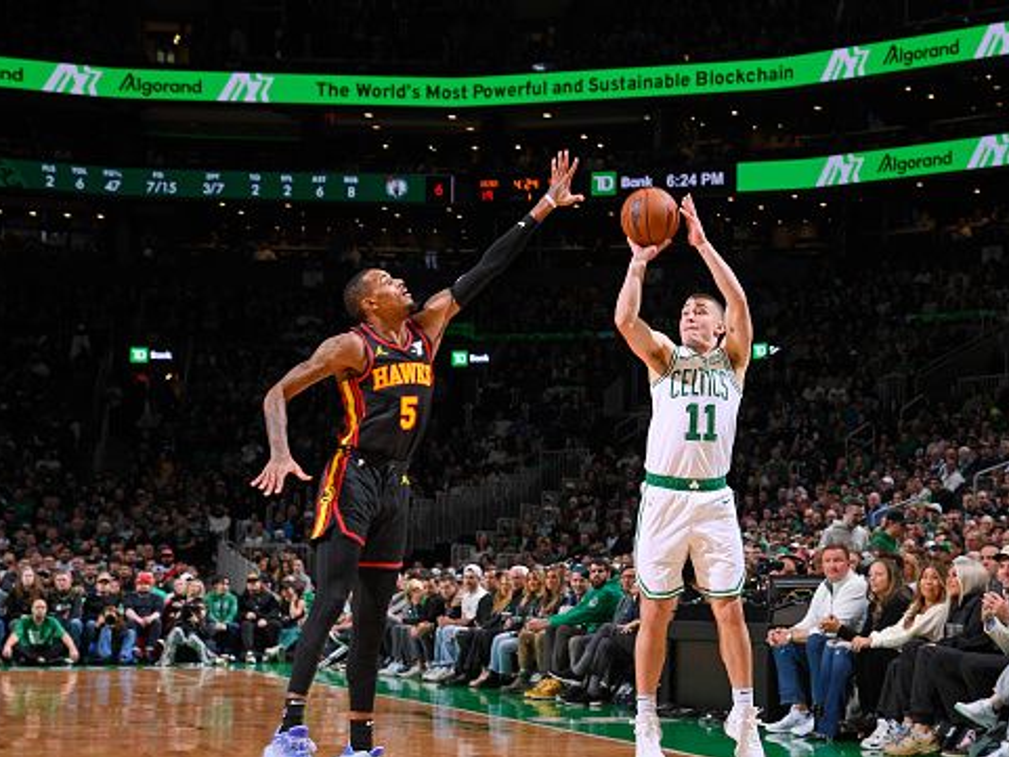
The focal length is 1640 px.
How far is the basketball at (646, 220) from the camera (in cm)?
747.7
